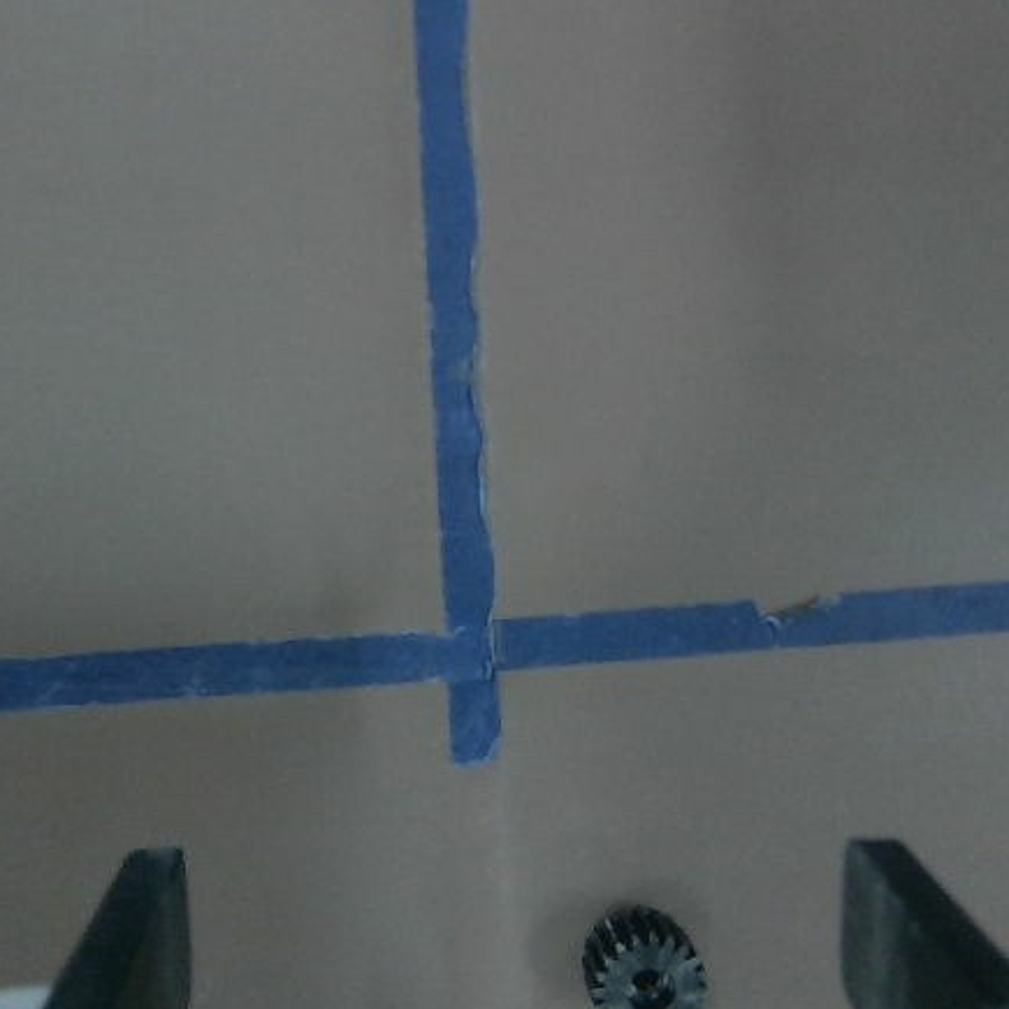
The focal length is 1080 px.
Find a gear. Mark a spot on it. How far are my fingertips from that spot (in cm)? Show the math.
Where the fingertips would meet: pixel (507, 867), depth ≈ 16.0 cm
Gear: pixel (641, 966), depth ≈ 20.1 cm
Ahead = object depth - fingertip depth = 20.1 - 16.0 = 4.1 cm
Right of the fingertips ≈ 2.8 cm
Down from the fingertips ≈ 3.3 cm
Straight-line distance = sqrt(ahead^2 + right^2 + down^2) = sqrt(4.1^2 + 2.8^2 + 3.3^2) = 6.0 cm
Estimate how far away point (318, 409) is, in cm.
19.9
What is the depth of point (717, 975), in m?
0.212
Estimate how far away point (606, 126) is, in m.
0.198
